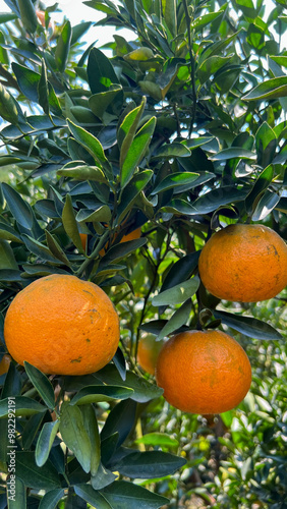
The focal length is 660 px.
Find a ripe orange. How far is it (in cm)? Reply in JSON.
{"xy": [62, 326], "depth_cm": 40.7}
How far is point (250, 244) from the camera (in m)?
0.461
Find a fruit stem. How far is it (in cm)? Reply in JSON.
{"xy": [93, 255], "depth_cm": 44.2}
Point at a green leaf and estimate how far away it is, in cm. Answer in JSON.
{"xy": [149, 464], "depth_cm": 47.4}
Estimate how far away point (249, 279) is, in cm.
46.1
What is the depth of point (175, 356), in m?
0.492
